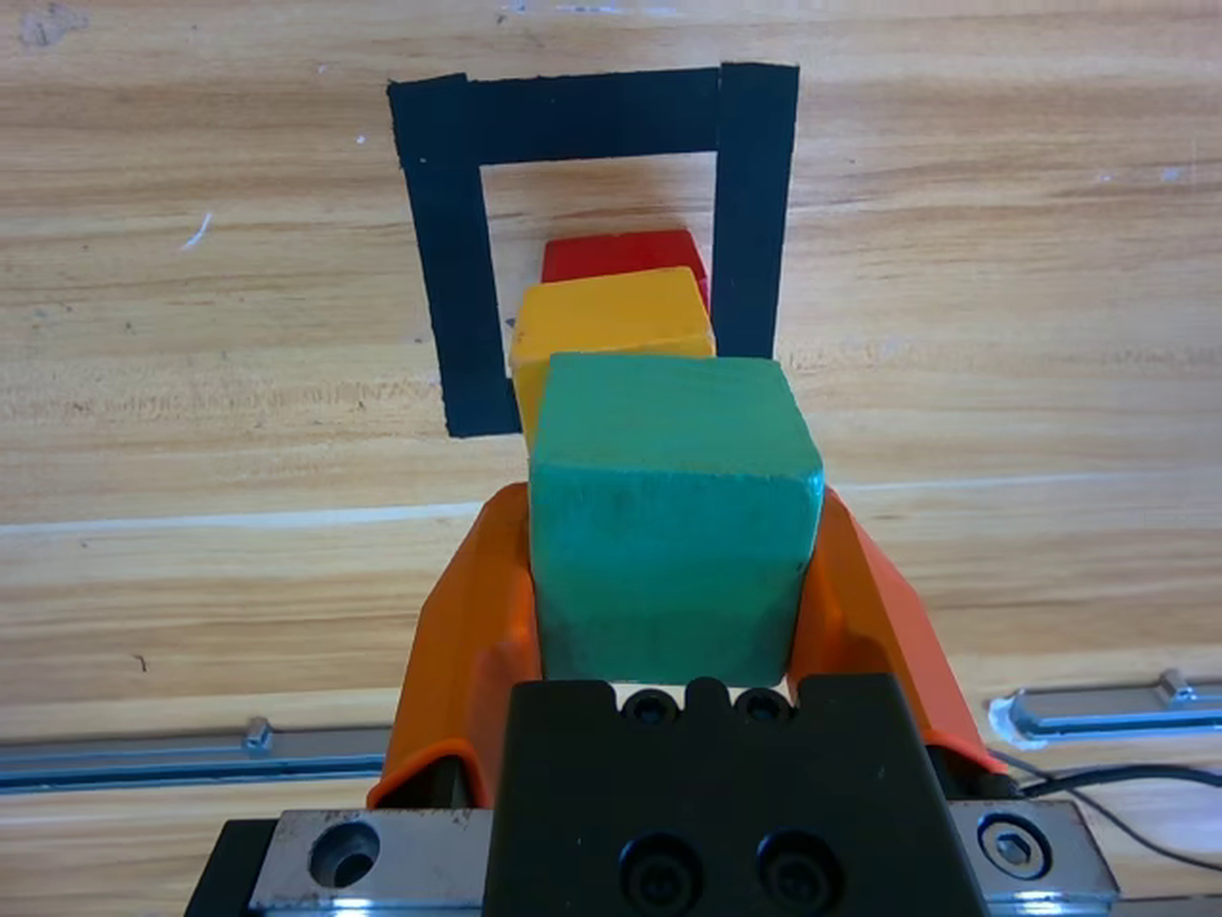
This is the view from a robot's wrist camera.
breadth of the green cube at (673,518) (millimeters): 41
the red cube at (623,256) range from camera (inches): 7.6
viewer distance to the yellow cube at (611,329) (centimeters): 14.6
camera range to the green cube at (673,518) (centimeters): 10.7
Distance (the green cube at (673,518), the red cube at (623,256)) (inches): 4.1
